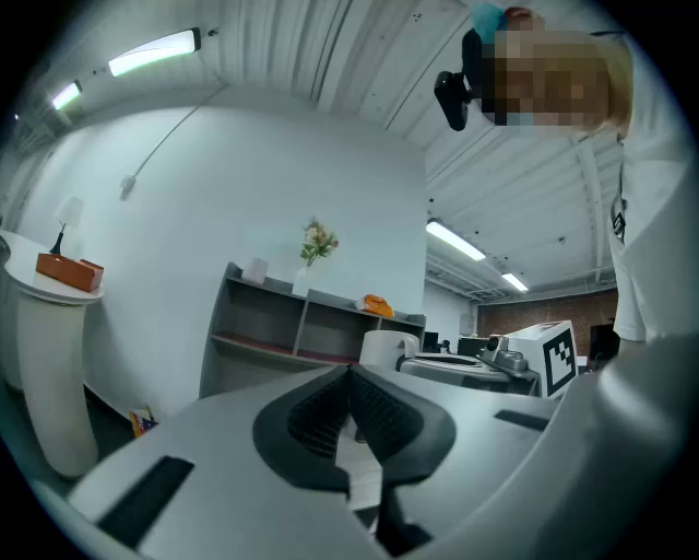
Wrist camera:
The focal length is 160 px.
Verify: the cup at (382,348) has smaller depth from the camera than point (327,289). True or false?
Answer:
true
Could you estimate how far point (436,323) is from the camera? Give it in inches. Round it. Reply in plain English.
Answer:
Point (436,323) has a depth from the camera of 131in.
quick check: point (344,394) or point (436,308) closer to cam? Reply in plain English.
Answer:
For point (344,394) versus point (436,308), closer to the camera is point (344,394).
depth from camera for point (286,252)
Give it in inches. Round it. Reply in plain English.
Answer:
The distance from the camera to point (286,252) is 30in.
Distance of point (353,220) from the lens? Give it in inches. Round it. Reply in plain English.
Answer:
The camera is separated from point (353,220) by 36in.
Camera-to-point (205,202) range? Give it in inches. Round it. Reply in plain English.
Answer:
Along the camera's viewing axis, point (205,202) is 26in out.
